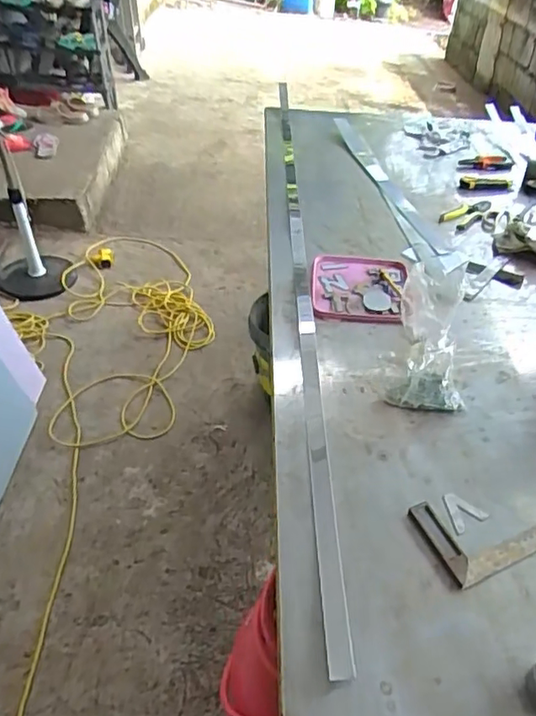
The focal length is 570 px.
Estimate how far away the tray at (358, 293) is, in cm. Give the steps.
Opposite edges: (310, 281), (406, 281)
Actual size: about 17.9 cm
Size in the image = 406 - 310 = 96 px
Distance = focal length * actual size / size in the image = 570 * 17.9 / 96 = 106.3 cm
